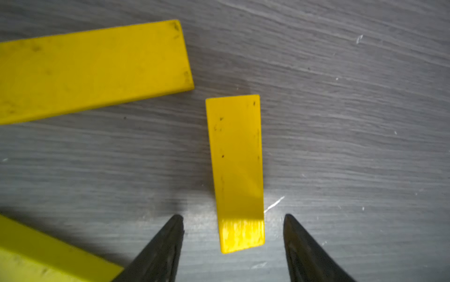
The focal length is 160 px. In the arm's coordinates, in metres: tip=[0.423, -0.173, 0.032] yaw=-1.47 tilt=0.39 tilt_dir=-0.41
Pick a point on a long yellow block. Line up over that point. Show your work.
Long yellow block: pixel (46, 264)
Where the gripper would land: (228, 224)
Gap right in the picture ≈ -0.098 m
Gap up in the picture ≈ -0.011 m
Picture right, in the arm's axes = (cos(yaw), sin(yaw)) = (cos(-1.47), sin(-1.47)) = (0.101, -0.995)
Picture up, in the arm's axes = (-sin(yaw), cos(yaw)) = (0.995, 0.101)
Move = gap right · picture right + gap up · picture up = -0.098 · (0.101, -0.995) + (-0.011) · (0.995, 0.101) = (-0.021, 0.096) m
Goal = tip + move = (0.423, -0.173) + (-0.021, 0.096) = (0.402, -0.077) m
Length of the move = √((-0.021)² + 0.096²) = 0.098 m
Lined up before the move (within 0.02 m)? 0.098 ≥ 0.02, so no
